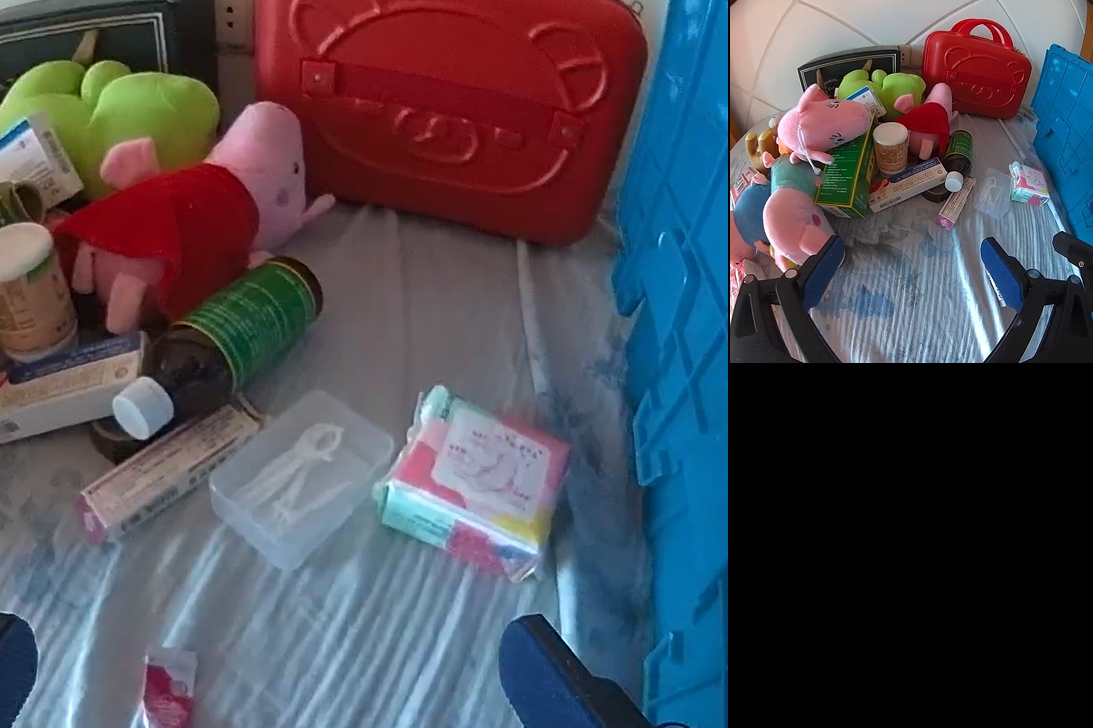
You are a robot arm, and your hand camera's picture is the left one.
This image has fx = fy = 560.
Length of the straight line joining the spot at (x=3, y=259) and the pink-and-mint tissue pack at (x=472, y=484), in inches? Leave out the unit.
10.5
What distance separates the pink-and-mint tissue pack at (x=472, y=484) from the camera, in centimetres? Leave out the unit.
25.8
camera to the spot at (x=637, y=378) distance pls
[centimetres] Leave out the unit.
36.4
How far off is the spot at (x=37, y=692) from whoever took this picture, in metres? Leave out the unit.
0.198
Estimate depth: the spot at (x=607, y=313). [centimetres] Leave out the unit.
43.3
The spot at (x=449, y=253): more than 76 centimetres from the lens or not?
no
